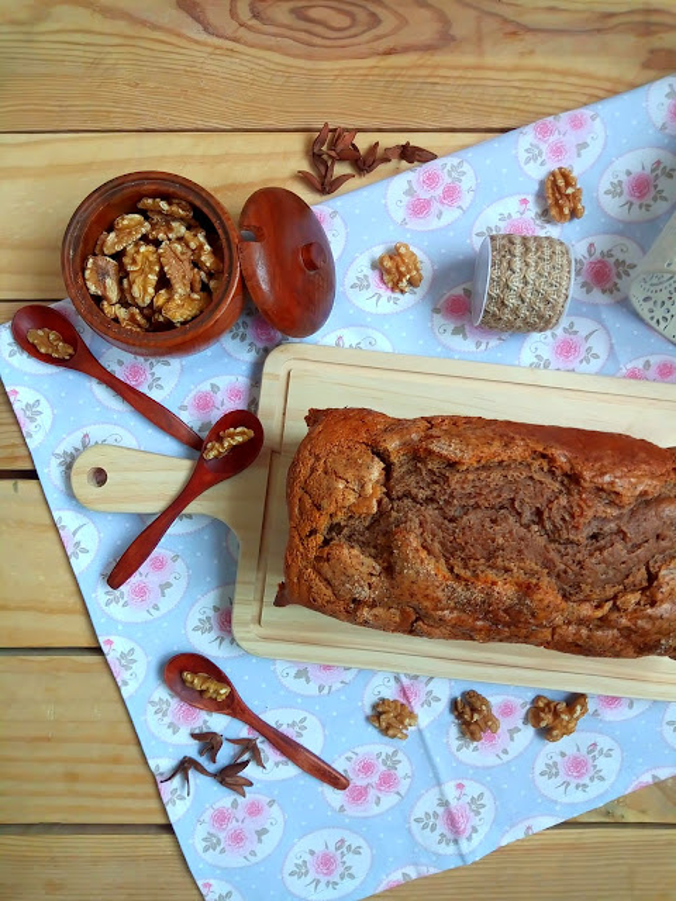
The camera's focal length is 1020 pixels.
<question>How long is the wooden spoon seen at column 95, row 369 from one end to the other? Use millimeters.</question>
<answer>It measures roughly 135 millimeters.</answer>
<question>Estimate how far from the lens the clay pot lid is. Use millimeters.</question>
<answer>Its depth is about 554 millimeters.</answer>
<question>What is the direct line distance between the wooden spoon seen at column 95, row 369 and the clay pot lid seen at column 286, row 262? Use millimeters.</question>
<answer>139 millimeters</answer>
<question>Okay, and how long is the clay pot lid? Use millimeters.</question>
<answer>My estimate is 85 millimeters.</answer>
